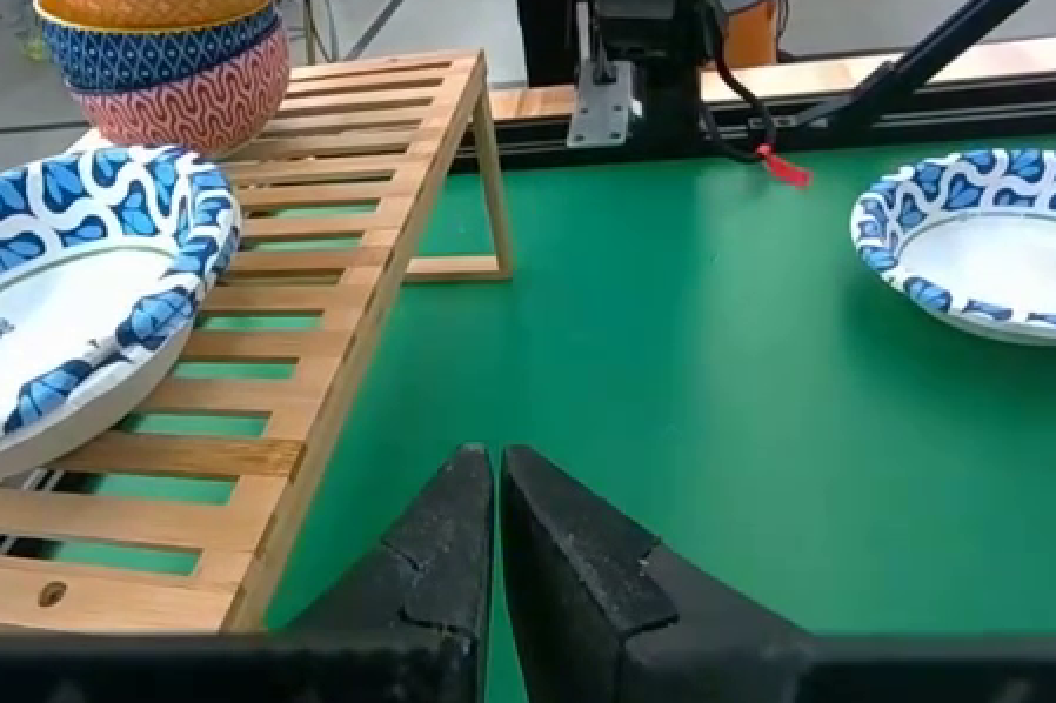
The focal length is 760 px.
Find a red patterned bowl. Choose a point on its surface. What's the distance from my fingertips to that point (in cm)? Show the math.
Where the fingertips would meet: at (497, 475), depth ≈ 11.0 cm
Red patterned bowl: at (208, 111), depth ≈ 38.2 cm
Ahead = object depth - fingertip depth = 38.2 - 11.0 = 27.2 cm
Right of the fingertips ≈ -12.0 cm
Down from the fingertips ≈ -13.5 cm
Total distance = √(ahead² + right² + down²) = √(27.2² + (-12.0)² + (-13.5)²) = 32.7 cm
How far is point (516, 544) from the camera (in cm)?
8.9
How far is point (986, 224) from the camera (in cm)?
50.6
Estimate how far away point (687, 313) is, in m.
0.517
